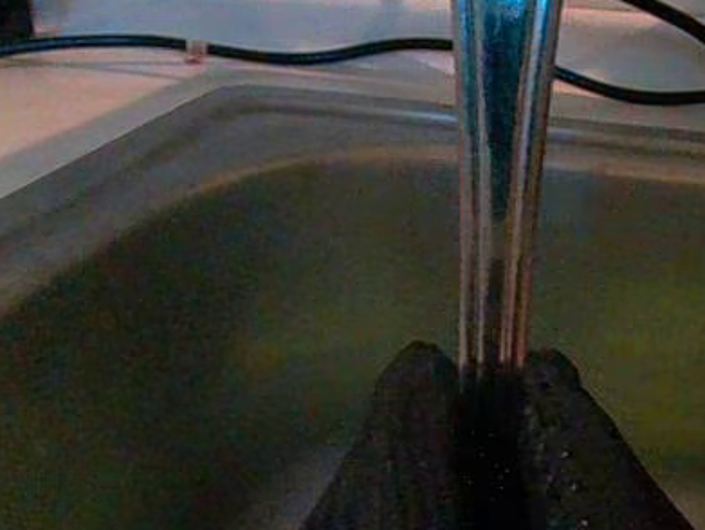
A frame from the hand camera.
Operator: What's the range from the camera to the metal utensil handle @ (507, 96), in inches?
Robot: approx. 3.1 inches
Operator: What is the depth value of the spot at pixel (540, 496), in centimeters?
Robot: approx. 6.6 centimeters
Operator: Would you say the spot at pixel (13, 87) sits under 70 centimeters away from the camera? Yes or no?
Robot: yes
